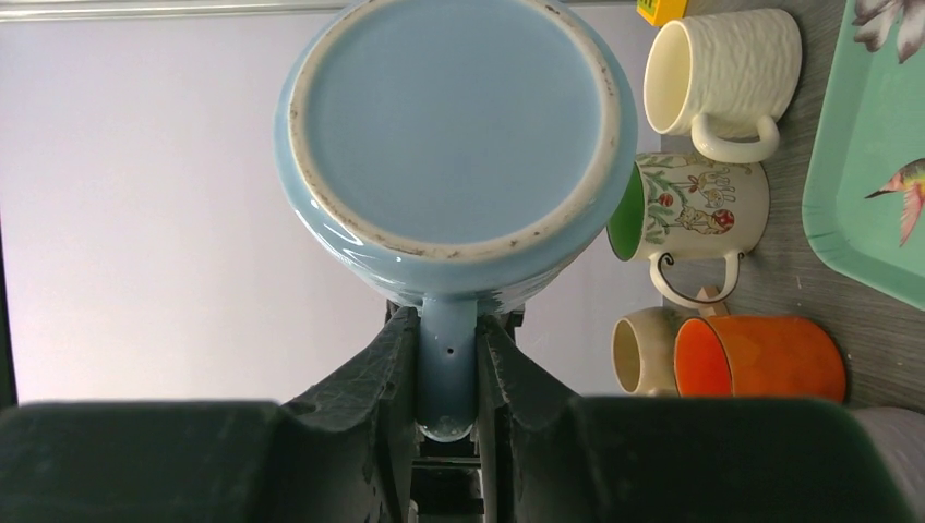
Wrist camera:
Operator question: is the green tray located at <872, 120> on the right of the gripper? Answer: Yes.
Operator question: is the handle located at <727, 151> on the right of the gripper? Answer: Yes.
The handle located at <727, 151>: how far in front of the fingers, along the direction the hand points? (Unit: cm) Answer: Approximately 21.8 cm.
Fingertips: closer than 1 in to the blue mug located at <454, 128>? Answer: No.
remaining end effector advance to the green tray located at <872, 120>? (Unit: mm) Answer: Approximately 177 mm.
